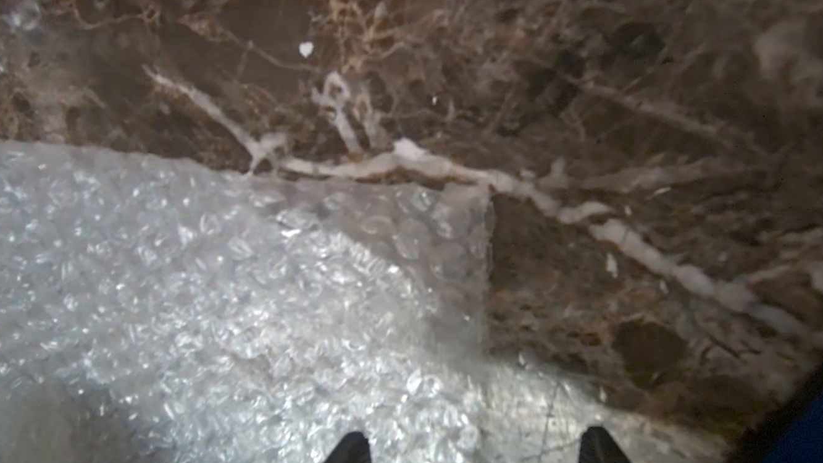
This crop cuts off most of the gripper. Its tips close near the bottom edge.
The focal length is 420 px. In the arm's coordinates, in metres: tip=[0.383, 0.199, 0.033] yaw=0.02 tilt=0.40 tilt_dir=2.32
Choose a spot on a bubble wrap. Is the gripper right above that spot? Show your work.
Bubble wrap: at (149, 324)
Spot straight below the gripper: (496, 400)
Offset right in the image ≈ -0.123 m
Offset up in the image ≈ 0.006 m
Image right, in the arm's axes = (cos(yaw), sin(yaw)) = (cos(0.02), sin(0.02)) = (1.000, 0.020)
Image up, in the arm's axes = (-sin(yaw), cos(yaw)) = (-0.020, 1.000)
Move = offset right · image right + offset up · image up = -0.123 · (1.000, 0.020) + 0.006 · (-0.020, 1.000) = (-0.123, 0.004) m
Target = tip + move = (0.383, 0.199) + (-0.123, 0.004) = (0.260, 0.203) m
Distance to move = √((-0.123)² + 0.004²) = 0.123 m
Lined up (within 0.02 m)? 0.123 ≥ 0.02, so no
